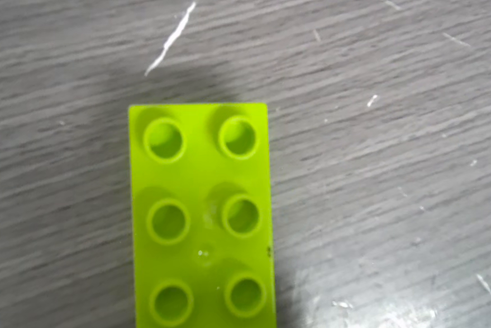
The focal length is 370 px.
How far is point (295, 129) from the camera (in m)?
0.106
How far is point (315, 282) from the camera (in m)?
0.106
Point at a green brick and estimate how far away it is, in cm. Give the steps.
Position in the image: (199, 147)
Edge pixels: (134, 261), (272, 256)
Size in pixels = sqrt((272 - 134)**2 + (261 - 256)**2) = 138 px
Real size ~ 2.9 cm
Depth = focal length * real size / size in pixels = 370 * 2.9 / 138 = 7.8 cm
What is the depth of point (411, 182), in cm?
11.3
